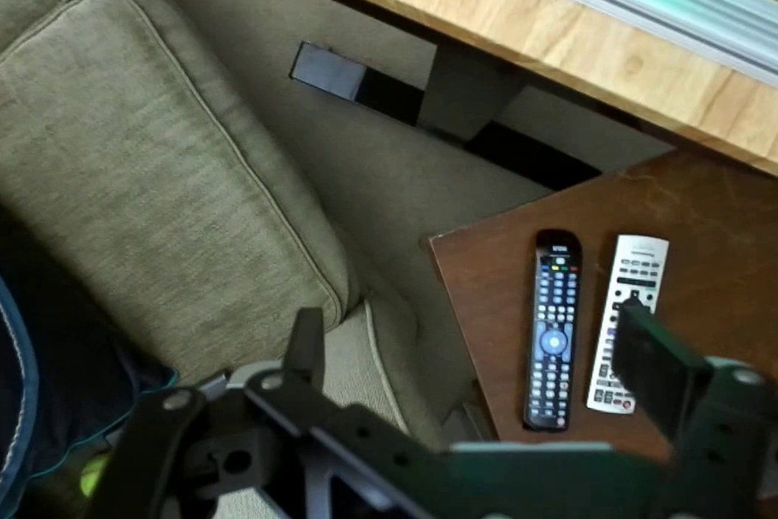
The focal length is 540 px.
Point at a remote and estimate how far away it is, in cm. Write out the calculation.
Pixel: (548, 387)
Edge pixels: (544, 430), (560, 229)
Size in pixels = √((560 - 544)² + (430 - 229)²) = 202 px
Physical size ≈ 21.9 cm
Distance = focal length × physical size / size in pixels = 540 × 21.9 / 202 = 58.5 cm
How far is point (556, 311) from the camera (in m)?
0.566
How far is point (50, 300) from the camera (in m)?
0.659
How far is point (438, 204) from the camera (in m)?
1.189
